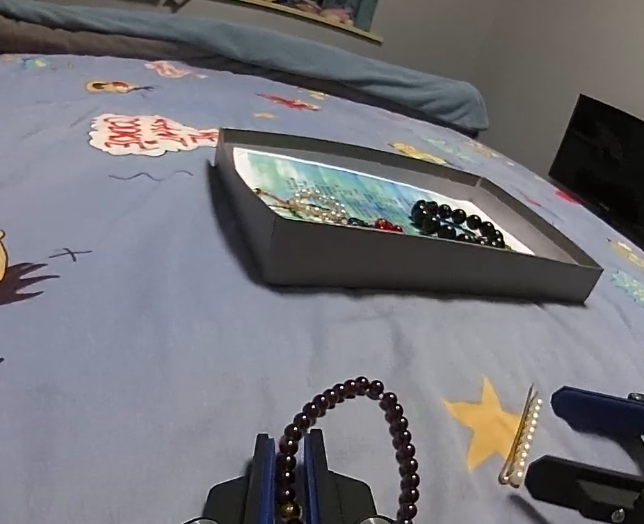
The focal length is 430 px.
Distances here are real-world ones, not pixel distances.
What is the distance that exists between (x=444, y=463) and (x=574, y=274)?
0.23m

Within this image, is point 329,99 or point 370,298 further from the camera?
point 329,99

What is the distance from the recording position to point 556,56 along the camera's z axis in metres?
1.91

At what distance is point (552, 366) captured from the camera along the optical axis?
215 millimetres

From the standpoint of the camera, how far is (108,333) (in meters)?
0.14

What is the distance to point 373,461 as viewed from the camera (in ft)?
0.42

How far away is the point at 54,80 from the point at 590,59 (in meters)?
2.26

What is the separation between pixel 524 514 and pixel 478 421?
0.04 m

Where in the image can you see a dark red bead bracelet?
[396, 433]

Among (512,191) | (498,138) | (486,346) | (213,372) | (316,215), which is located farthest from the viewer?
(498,138)

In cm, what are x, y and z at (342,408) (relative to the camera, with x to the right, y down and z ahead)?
(0.8, 5.1, 14.5)

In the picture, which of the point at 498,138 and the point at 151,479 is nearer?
the point at 151,479

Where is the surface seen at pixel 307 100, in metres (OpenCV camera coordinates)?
(-0.027, -0.368, 0.926)

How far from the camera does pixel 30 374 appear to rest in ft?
0.35

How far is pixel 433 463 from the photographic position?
0.448 ft

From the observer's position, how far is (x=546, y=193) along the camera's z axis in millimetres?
871

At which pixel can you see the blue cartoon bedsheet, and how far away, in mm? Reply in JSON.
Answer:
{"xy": [69, 370], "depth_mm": 115}

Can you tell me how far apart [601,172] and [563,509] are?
181.9 cm

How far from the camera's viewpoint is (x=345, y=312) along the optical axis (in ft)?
0.67
